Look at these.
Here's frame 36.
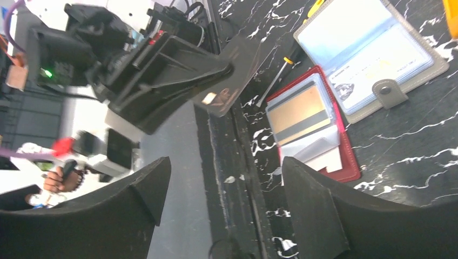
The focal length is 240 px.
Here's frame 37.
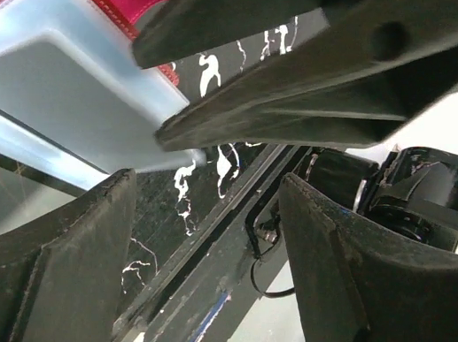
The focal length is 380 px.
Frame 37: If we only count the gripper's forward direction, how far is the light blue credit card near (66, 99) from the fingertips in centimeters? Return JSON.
{"answer_cm": 2}

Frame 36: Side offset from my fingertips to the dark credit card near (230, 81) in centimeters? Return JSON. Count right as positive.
{"right_cm": 1}

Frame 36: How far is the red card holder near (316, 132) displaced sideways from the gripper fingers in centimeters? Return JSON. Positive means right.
{"right_cm": 12}

